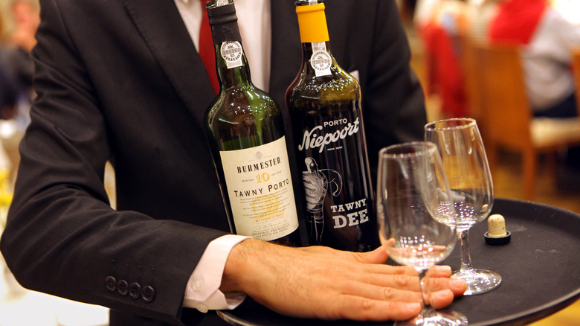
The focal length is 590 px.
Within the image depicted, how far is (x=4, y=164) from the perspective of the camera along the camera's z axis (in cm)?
240

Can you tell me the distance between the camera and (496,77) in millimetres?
3041

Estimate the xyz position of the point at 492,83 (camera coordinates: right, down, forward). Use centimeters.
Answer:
(108, -42, 311)

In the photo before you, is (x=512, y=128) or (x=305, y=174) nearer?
(x=305, y=174)

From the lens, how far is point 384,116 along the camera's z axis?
105 cm

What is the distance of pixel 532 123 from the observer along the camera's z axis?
308cm

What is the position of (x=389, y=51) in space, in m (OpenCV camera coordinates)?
(0.18, -0.20, 1.05)

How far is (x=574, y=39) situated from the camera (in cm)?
305

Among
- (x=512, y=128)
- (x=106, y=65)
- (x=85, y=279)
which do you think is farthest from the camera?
(x=512, y=128)

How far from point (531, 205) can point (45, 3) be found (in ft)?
2.72

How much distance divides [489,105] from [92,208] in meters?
2.84

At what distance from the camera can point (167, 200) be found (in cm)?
98

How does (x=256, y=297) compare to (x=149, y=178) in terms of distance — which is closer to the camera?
(x=256, y=297)

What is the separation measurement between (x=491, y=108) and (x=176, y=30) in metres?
2.64

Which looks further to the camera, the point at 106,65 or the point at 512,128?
the point at 512,128

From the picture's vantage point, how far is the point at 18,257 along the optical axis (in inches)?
31.3

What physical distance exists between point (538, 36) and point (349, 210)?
9.42ft

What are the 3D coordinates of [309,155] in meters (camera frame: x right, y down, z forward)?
(0.03, -0.01, 0.75)

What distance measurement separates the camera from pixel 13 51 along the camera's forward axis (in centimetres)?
459

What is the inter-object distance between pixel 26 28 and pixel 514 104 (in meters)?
3.91

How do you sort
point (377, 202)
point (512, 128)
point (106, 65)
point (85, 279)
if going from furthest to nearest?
point (512, 128), point (106, 65), point (85, 279), point (377, 202)

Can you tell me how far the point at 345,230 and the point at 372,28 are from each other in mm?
422

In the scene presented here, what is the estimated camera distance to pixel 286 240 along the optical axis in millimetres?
774
